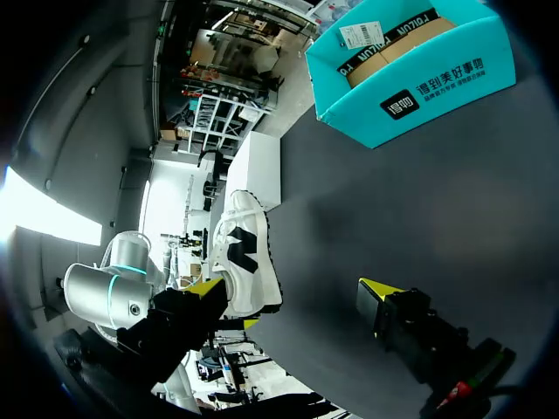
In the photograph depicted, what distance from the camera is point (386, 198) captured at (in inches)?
12.86

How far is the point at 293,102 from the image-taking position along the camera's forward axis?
245.1cm

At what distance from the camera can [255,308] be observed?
0.984 feet

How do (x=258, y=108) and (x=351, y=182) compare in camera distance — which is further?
(x=258, y=108)

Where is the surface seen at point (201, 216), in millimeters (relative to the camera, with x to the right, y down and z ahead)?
(-2239, 48, 4110)

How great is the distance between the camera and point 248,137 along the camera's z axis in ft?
2.31

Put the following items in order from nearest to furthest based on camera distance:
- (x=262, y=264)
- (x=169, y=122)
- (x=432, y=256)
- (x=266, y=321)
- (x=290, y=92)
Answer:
(x=432, y=256)
(x=262, y=264)
(x=266, y=321)
(x=290, y=92)
(x=169, y=122)

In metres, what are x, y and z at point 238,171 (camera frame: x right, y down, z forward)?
(-0.244, -0.197, 0.792)

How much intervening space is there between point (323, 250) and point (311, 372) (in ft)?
1.35

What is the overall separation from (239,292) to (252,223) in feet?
0.46

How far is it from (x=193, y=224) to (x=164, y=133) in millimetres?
2618

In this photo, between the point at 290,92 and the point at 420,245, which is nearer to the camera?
the point at 420,245

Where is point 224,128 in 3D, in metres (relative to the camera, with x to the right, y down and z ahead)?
(-1.555, -1.982, 3.680)

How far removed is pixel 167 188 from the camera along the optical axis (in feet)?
13.46

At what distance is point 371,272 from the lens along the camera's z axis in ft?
1.10

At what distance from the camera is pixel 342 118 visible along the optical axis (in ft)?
0.89

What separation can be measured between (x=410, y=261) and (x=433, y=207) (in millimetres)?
103

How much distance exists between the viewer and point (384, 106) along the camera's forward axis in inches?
9.00

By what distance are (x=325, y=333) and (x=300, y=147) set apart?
23.30 inches

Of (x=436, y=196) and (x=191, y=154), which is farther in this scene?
(x=191, y=154)

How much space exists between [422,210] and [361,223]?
0.463 feet

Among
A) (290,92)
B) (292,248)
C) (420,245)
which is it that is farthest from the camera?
(290,92)

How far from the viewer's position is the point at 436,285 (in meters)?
0.22
